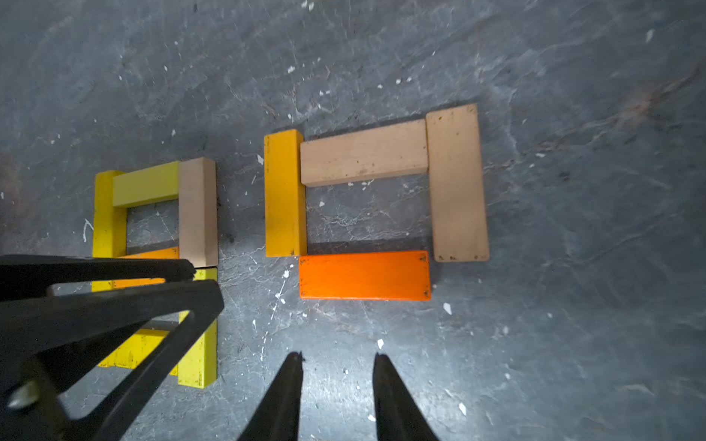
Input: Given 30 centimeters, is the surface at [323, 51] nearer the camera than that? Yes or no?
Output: Yes
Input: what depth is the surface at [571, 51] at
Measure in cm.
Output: 16.2 centimeters
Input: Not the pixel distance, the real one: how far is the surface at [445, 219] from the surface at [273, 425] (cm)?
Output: 13.3 centimeters
